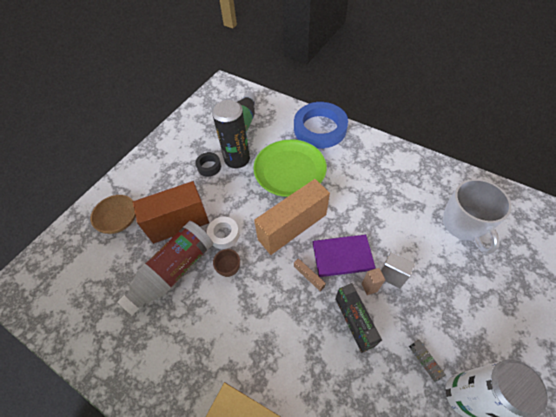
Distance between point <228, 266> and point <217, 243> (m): 0.042
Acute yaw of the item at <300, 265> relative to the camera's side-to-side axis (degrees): 46
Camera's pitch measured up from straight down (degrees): 32
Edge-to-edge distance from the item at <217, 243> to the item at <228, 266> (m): 0.011
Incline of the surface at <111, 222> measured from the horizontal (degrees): 0
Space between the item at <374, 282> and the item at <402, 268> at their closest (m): 0.010
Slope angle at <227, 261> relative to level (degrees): 1
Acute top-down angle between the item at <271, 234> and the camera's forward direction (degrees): 55
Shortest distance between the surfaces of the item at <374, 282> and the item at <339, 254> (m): 0.016
